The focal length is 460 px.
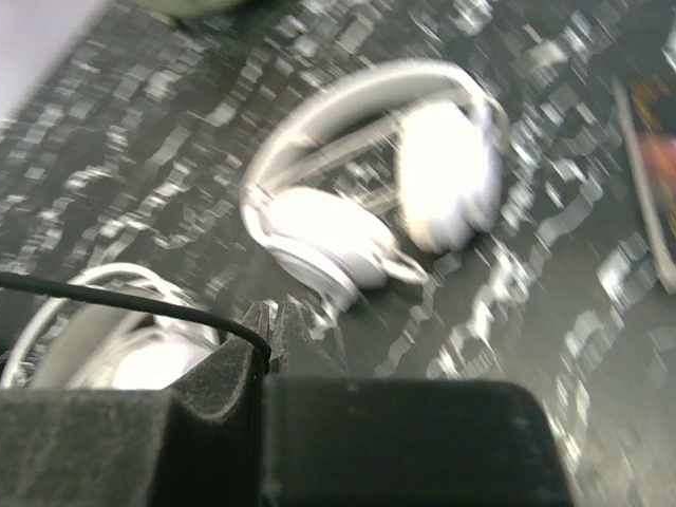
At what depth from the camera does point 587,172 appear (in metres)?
0.316

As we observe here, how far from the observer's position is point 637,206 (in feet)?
0.974

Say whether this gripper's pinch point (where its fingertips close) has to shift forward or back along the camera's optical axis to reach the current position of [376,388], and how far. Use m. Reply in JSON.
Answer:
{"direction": "back", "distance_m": 0.114}

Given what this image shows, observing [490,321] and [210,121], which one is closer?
[490,321]

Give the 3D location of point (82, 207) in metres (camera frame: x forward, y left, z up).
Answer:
(0.481, 0.282, 0.051)

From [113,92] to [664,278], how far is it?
592 millimetres

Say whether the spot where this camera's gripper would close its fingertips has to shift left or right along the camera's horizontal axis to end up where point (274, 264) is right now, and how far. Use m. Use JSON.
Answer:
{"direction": "left", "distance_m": 0.031}

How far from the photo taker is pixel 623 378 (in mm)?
260

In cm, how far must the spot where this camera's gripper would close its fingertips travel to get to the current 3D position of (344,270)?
13.8

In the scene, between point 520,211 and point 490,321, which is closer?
point 490,321

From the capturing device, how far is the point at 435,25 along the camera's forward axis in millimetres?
420

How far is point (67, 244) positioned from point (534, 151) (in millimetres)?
451

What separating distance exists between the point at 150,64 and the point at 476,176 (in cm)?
46.6

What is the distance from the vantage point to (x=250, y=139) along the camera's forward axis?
0.436 m

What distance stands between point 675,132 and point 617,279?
0.333 feet

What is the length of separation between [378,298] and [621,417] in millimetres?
152

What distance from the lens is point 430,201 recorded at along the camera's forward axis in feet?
0.899

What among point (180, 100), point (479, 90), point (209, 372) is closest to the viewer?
point (209, 372)

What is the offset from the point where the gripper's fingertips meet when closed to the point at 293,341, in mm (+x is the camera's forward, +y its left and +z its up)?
(-43, -11, -1)

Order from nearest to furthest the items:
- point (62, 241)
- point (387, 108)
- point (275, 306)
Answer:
point (275, 306) → point (387, 108) → point (62, 241)

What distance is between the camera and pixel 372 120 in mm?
396

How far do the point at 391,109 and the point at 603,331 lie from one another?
0.232 metres

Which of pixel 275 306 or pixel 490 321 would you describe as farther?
pixel 275 306

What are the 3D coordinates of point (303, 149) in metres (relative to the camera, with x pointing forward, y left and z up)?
(0.393, 0.030, 0.089)

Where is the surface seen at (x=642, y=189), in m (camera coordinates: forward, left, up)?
(0.296, -0.186, 0.039)

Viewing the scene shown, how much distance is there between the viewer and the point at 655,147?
0.983 feet

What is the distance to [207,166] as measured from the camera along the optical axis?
17.34 inches
